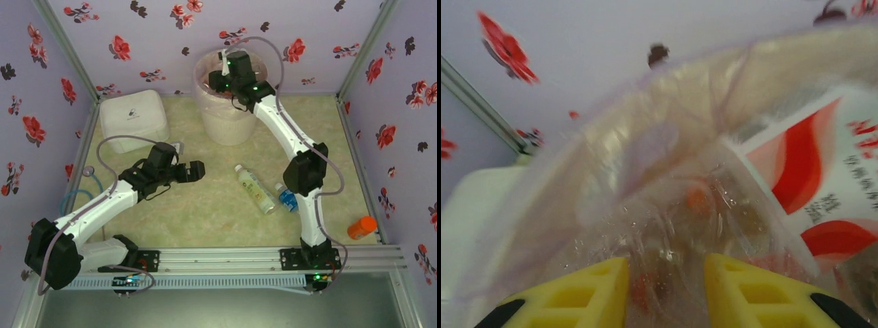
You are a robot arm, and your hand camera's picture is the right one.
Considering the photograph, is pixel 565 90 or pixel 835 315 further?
pixel 565 90

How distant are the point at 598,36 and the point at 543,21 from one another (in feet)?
0.266

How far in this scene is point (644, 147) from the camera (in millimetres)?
157

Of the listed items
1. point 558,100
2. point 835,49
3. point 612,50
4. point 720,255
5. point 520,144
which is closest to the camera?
point 720,255

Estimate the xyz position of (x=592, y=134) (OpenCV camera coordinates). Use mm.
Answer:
(-35, -15, 134)

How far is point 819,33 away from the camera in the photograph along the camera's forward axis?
0.155 metres

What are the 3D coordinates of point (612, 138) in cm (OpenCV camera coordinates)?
(-2.5, -1.4, 13.9)

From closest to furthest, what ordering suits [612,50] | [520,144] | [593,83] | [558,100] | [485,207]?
[612,50], [593,83], [485,207], [558,100], [520,144]

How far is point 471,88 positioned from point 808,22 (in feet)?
2.023

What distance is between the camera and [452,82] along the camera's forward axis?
1.723 ft

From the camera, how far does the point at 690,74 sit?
0.524 feet

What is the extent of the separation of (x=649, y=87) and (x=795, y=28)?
17.2 centimetres

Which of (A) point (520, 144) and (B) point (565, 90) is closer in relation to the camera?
(B) point (565, 90)

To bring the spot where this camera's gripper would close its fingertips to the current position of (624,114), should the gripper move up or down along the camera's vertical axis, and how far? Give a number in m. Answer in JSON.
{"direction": "up", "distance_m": 0.064}

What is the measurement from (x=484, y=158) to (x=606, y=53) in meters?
0.464

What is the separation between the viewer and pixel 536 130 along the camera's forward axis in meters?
0.601

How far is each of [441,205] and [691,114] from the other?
2.093 ft

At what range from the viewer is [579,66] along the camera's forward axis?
0.380 m

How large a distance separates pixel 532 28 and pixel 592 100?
0.127 metres

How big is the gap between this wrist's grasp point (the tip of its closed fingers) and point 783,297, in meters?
0.040

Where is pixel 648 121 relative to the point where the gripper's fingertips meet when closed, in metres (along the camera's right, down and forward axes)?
(-0.009, -0.061, 0.061)

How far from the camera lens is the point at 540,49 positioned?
38.4 centimetres

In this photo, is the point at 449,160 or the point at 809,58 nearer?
the point at 809,58

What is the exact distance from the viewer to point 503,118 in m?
0.616

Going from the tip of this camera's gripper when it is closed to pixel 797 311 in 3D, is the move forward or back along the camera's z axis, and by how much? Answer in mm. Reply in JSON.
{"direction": "back", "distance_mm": 36}

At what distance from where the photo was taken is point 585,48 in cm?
35.0

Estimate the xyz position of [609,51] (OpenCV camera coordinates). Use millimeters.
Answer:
(-67, -144, 339)
